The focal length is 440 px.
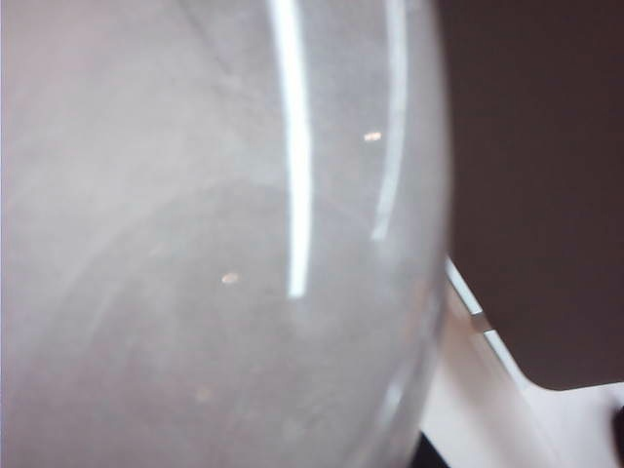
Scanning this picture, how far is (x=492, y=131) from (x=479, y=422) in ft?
0.987

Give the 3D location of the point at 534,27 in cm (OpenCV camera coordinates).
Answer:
(17.7, -16.7, 36.3)

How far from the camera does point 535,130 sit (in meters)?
0.396

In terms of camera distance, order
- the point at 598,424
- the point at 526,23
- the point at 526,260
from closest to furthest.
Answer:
the point at 526,23 < the point at 526,260 < the point at 598,424

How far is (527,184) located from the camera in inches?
16.55

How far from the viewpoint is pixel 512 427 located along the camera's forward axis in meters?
0.512

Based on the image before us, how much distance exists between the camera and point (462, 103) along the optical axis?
16.59 inches

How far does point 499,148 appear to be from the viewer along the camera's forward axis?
42.1 centimetres

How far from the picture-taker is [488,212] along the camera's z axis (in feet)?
1.488

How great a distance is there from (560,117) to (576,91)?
24 millimetres

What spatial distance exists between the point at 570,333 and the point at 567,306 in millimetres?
33

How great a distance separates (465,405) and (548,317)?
12.7 centimetres

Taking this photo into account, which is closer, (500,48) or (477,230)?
(500,48)

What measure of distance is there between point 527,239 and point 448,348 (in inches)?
5.63

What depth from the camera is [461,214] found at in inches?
18.58

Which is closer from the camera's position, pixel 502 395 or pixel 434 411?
pixel 434 411

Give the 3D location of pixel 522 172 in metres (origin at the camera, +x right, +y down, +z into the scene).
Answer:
(0.192, -0.057, 0.418)

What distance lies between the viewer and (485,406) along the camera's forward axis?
49.0 cm

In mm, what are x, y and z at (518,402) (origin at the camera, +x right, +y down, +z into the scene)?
(244, 206, 542)

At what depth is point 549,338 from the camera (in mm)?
479

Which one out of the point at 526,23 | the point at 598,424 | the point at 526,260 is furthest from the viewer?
the point at 598,424

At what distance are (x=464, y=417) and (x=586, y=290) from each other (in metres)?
0.175
